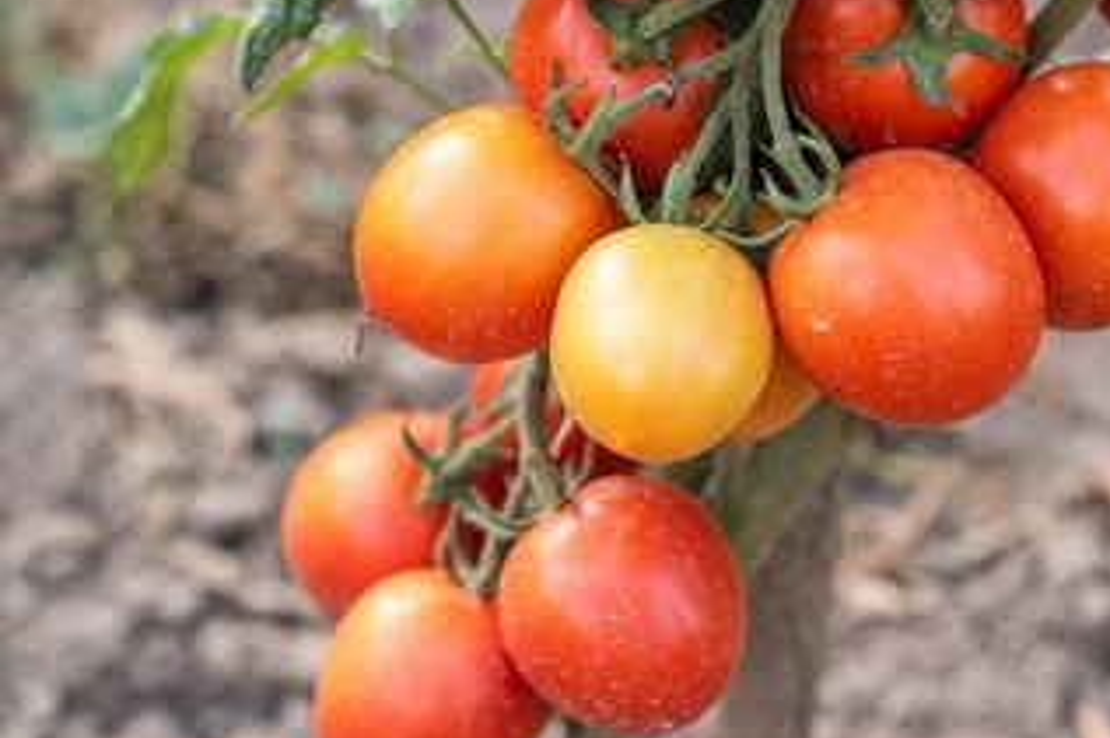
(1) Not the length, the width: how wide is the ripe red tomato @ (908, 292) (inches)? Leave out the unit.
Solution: 2.1
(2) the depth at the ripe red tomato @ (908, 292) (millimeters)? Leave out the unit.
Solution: 700
